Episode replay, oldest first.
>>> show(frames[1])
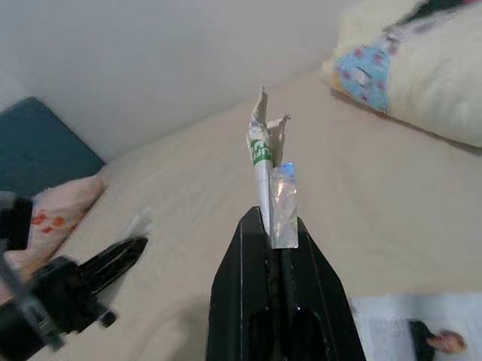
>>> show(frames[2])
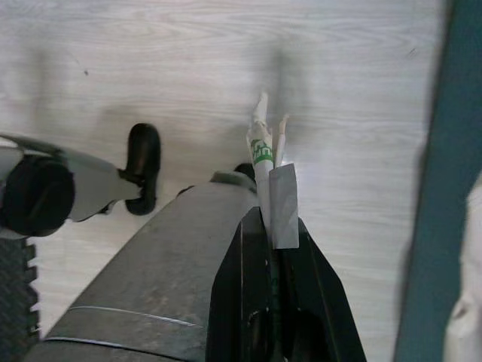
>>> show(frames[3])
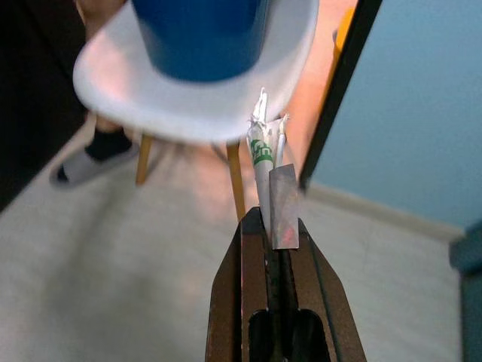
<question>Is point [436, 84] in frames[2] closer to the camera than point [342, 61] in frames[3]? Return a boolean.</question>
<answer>true</answer>
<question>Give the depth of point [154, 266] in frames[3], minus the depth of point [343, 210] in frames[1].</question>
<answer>424 mm</answer>
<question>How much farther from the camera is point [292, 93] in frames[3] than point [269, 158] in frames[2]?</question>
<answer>497 mm</answer>
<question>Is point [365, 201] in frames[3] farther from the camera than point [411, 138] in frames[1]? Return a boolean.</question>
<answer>true</answer>
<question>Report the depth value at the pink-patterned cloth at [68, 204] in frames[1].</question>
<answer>roughly 929 mm</answer>
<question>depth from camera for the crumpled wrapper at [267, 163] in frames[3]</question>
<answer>roughly 102 mm</answer>
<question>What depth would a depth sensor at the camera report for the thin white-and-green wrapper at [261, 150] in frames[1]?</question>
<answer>roughly 106 mm</answer>
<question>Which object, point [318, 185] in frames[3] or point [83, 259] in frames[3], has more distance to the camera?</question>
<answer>point [318, 185] in frames[3]</answer>
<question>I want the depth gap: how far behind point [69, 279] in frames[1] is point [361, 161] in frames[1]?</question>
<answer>roughly 230 mm</answer>
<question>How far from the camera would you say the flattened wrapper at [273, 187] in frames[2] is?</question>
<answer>roughly 79 mm</answer>
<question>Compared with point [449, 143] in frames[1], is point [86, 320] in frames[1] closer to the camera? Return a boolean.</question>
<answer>true</answer>
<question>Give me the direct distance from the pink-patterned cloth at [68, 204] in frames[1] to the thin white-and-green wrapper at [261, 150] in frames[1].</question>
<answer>roughly 987 mm</answer>
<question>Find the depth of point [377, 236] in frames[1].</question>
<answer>roughly 355 mm</answer>
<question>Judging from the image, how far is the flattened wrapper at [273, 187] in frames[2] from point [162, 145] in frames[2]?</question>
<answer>roughly 545 mm</answer>
